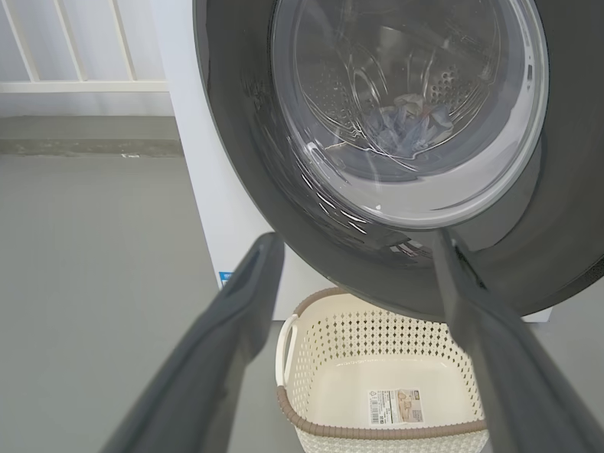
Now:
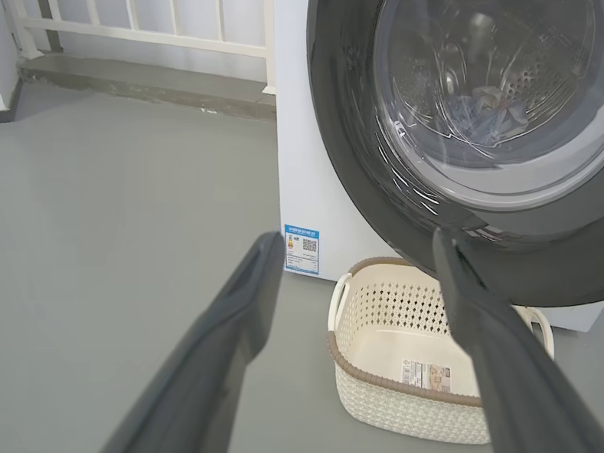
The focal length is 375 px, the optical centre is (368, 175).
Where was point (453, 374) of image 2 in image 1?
[422, 396]
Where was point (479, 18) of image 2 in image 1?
[387, 26]
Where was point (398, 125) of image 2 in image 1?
[315, 149]
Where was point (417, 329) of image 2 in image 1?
[379, 355]
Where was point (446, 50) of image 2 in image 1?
[360, 63]
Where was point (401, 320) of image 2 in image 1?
[361, 348]
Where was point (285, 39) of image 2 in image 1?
[179, 76]
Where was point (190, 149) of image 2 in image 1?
[115, 201]
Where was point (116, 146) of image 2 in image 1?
[29, 211]
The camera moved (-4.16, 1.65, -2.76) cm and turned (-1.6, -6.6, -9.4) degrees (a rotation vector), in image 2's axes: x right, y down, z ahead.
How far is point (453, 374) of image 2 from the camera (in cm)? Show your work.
Match in image 1: (422, 396)
Lens distortion: small
Without the rotation = (422, 396) rotated by (1.6, 6.6, 9.4) degrees = (429, 395)
Disparity in x = 429 - 453 = -24 px
Pixels from centre = 429 - 368 = 61 px
Depth = (focal length · move right - pixels from centre · move ahead) / disparity = (375 · (-4.16) - 61 · (-2.76)) / (-24) = (-1560 - (-168.36)) / (-24) = -1391.64 / (-24) = 58.0 cm
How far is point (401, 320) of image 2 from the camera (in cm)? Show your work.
Match in image 1: (361, 348)
Lens distortion: small
Without the rotation = (361, 348) rotated by (1.6, 6.6, 9.4) degrees = (377, 336)
Disparity in x = 377 - 401 = -24 px
Pixels from centre = 377 - 368 = 9 px
Depth = (focal length · move right - pixels from centre · move ahead) / disparity = (375 · (-4.16) - 9 · (-2.76)) / (-24) = (-1560 - (-24.84)) / (-24) = -1535.16 / (-24) = 64.0 cm
